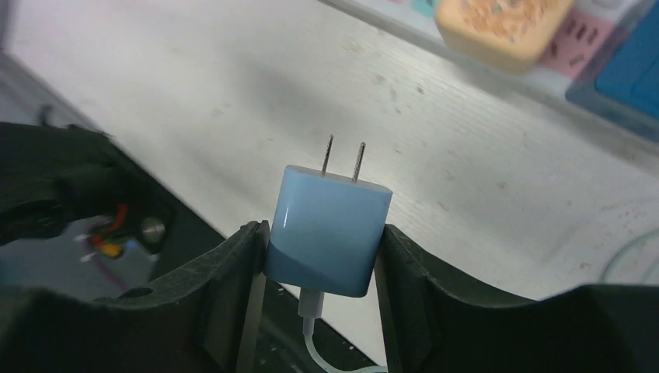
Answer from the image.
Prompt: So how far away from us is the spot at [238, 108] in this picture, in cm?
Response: About 32.9 centimetres.

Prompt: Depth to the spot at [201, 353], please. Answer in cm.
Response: About 7.3 centimetres.

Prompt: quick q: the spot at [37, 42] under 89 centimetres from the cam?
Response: Yes.

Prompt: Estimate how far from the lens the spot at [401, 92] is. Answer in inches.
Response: About 10.5 inches.

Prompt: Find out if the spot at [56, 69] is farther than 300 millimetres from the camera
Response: Yes.

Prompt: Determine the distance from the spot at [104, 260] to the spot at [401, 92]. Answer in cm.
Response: About 43.1 centimetres.

